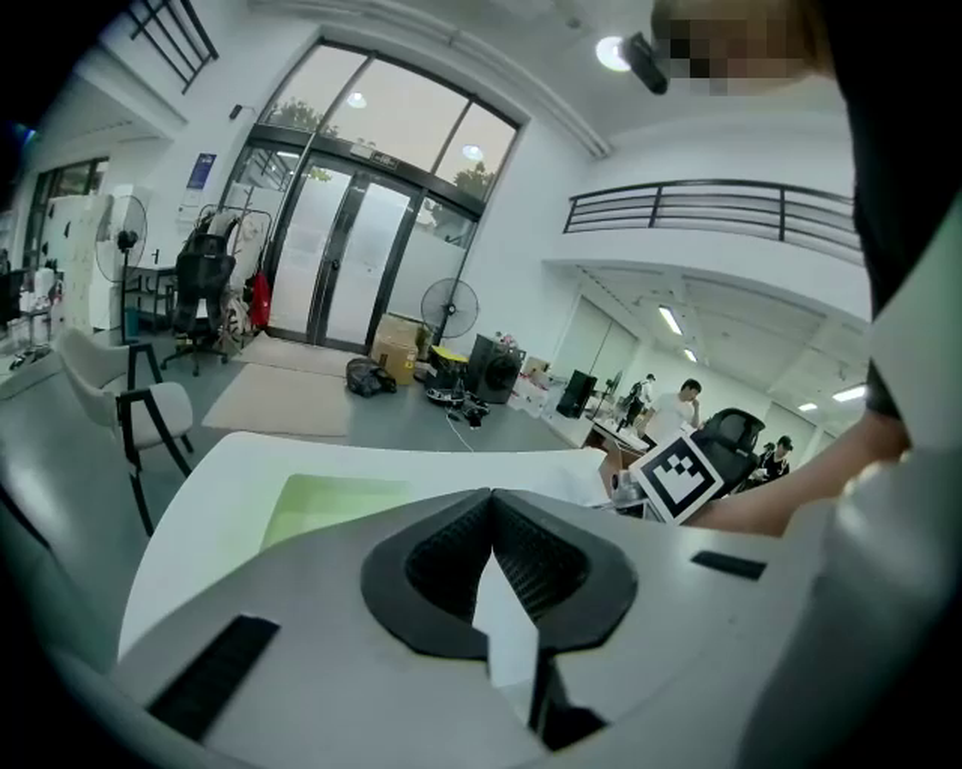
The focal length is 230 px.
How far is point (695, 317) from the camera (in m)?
2.98
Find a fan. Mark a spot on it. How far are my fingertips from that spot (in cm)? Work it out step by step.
Where the fingertips would meet: pixel (502, 485), depth ≈ 11.0 cm
Fan: pixel (448, 302), depth ≈ 290.9 cm
Ahead = object depth − fingertip depth = 290.9 − 11.0 = 279.9 cm
Right of the fingertips ≈ -51.9 cm
Down from the fingertips ≈ -110.3 cm
Total distance = √(ahead² + right² + down²) = √(279.9² + (-51.9)² + (-110.3)²) = 305.3 cm
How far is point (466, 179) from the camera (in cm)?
270.7
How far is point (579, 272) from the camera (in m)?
3.95
